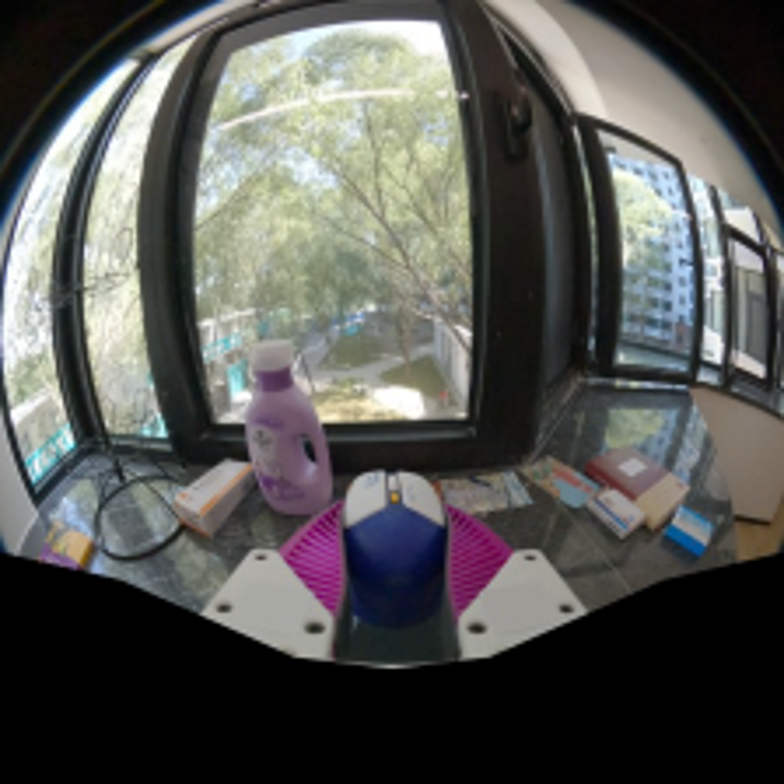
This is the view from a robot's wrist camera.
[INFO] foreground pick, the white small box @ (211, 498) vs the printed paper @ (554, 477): white small box
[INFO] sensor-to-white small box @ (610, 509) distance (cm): 37.6
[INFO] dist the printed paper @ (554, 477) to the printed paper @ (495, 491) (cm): 13.2
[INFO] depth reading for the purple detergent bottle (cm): 39.3
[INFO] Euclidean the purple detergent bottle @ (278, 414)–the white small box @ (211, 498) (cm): 19.2
